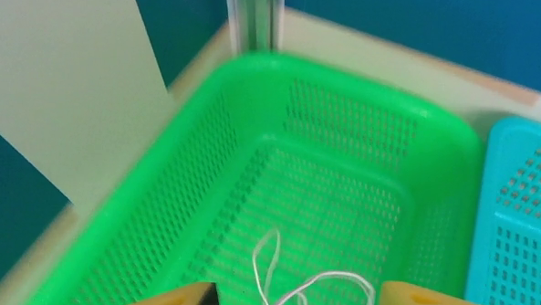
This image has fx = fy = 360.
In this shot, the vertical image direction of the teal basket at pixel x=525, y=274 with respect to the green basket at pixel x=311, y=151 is down.
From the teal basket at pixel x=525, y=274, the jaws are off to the left as seen in the photo.
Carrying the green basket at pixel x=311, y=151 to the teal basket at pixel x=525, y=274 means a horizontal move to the right in the frame.
